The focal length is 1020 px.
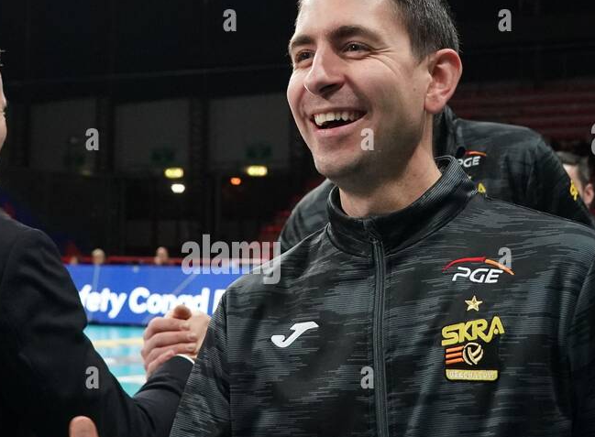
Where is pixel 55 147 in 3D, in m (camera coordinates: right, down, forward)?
(-6.50, -1.92, 27.25)

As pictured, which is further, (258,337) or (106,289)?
(106,289)

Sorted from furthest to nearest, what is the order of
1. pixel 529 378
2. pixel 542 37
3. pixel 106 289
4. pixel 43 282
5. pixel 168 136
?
1. pixel 168 136
2. pixel 542 37
3. pixel 106 289
4. pixel 43 282
5. pixel 529 378

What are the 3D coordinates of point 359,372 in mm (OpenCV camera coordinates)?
(107, 263, 1737)

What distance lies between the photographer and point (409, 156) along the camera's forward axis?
1.95 m

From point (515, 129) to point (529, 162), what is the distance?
0.41ft

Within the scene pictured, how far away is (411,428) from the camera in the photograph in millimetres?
1689

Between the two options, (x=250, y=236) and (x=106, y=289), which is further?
(x=250, y=236)

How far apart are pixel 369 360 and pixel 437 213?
1.02 ft

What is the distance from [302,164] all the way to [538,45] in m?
5.86

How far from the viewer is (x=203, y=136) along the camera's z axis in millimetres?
25721

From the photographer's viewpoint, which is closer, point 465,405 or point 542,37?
point 465,405

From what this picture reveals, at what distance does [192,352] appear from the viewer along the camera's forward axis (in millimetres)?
2393

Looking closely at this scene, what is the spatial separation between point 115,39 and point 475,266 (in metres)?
25.6

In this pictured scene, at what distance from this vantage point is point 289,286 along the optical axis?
1.91 meters

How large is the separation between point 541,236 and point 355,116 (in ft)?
1.35

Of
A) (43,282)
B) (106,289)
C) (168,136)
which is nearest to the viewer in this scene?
(43,282)

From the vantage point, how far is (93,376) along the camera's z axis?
78.6 inches

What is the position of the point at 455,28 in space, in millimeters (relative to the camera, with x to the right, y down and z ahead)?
(315, -379, 2114)

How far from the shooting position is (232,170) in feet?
83.2

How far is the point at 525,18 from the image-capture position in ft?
71.8

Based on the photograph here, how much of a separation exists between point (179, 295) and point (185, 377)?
44.8 feet

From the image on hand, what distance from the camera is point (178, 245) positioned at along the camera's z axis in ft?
85.6
